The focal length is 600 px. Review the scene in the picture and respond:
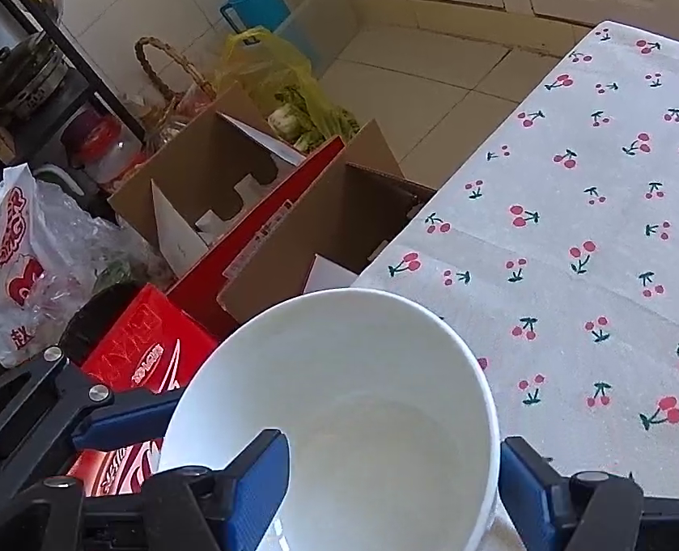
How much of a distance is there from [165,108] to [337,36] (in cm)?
63.6

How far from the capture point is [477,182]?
12.96 inches

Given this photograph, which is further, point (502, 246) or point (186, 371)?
point (186, 371)

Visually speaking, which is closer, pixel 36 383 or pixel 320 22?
pixel 36 383

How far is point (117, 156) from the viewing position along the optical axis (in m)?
1.317

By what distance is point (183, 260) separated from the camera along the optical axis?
2.973ft

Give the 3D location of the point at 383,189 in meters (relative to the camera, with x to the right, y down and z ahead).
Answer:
(0.057, -0.114, 0.794)

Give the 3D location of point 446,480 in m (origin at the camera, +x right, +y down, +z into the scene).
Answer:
(0.027, 0.052, 0.147)

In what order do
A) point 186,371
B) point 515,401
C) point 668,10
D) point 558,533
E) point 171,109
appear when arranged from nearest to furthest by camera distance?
1. point 558,533
2. point 515,401
3. point 186,371
4. point 668,10
5. point 171,109

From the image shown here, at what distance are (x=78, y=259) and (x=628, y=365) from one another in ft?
3.460

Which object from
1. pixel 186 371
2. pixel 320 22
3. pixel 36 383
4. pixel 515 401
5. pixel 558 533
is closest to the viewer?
pixel 558 533

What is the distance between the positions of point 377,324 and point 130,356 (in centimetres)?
50.4

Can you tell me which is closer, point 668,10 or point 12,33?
point 668,10

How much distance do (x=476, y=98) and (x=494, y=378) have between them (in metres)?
1.116

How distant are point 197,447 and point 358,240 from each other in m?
0.645

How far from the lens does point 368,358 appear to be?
0.553ft

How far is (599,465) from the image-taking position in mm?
216

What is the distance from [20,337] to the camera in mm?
1123

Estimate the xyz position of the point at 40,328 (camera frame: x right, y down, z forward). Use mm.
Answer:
(-580, 94, 1061)

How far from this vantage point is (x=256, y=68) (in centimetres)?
120.3

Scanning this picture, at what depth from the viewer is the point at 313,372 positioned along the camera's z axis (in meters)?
0.175

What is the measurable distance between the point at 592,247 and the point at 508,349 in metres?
0.066

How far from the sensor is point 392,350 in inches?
6.41
